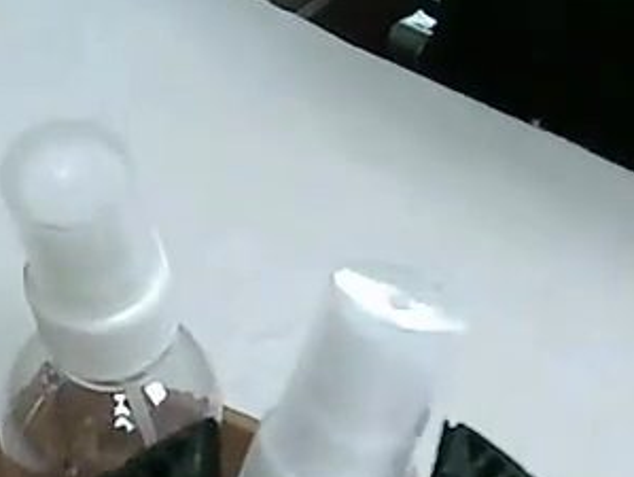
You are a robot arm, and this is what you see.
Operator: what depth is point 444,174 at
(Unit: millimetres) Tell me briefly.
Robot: The z-distance from the camera to point 444,174 is 446 millimetres.
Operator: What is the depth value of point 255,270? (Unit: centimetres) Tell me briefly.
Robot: The estimated depth of point 255,270 from the camera is 37.6 centimetres.
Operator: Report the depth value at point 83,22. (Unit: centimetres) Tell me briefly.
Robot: In this image, the depth of point 83,22 is roughly 49.3 centimetres.
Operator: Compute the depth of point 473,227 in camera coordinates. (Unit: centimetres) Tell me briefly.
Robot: Point 473,227 sits 42.1 centimetres from the camera.
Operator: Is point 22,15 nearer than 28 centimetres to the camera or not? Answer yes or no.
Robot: no
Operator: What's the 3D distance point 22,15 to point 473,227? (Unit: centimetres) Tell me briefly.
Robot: Taking depth into account, point 22,15 and point 473,227 are 24.9 centimetres apart.
